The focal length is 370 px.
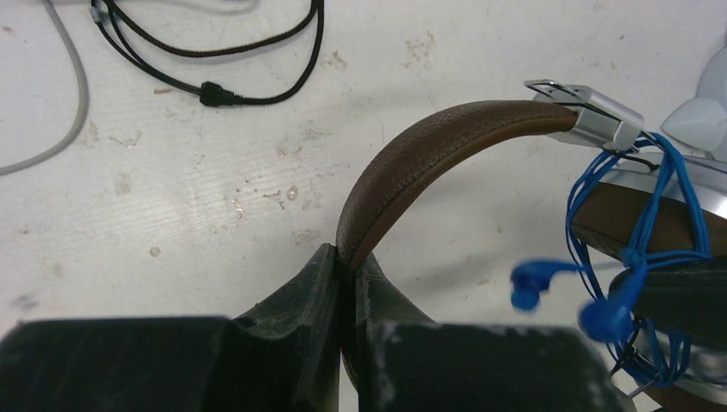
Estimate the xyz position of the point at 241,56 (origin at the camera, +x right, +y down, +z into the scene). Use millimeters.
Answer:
(-87, -111, 266)

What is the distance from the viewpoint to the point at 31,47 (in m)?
0.238

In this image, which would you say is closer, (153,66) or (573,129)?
(573,129)

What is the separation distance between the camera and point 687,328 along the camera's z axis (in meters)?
0.134

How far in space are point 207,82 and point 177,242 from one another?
11.0cm

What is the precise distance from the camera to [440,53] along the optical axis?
30.1cm

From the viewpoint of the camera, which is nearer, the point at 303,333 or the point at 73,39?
the point at 303,333

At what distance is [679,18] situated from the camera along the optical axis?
35.7cm

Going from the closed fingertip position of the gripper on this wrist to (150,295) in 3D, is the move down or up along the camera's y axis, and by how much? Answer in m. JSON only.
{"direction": "down", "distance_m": 0.040}

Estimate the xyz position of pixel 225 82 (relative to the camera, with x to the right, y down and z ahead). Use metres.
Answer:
(-0.097, -0.091, 0.264)

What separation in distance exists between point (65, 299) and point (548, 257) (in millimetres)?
359

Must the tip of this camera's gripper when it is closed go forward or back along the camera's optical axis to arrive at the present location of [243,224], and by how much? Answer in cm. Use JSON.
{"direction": "forward", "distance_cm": 11.3}

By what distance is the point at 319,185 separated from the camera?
0.275 metres

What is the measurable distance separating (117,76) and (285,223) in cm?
15.0

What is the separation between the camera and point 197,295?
0.254 meters

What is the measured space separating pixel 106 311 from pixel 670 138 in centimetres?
49.3

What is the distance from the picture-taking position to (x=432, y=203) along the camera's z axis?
0.294 m

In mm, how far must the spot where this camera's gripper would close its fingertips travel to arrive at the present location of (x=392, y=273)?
141

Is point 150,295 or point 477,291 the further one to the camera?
point 477,291

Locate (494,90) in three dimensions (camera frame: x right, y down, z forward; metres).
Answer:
(0.111, -0.101, 0.310)

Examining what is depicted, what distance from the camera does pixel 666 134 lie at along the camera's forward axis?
0.348m

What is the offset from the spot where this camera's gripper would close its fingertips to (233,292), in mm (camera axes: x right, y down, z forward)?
(-84, 40, 110)

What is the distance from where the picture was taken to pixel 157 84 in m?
0.254

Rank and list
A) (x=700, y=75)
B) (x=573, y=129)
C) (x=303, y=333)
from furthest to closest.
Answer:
(x=700, y=75) > (x=573, y=129) > (x=303, y=333)

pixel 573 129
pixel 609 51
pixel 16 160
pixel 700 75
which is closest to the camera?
pixel 573 129

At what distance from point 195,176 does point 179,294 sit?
0.082 metres

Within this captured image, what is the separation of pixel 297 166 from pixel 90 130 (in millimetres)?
138
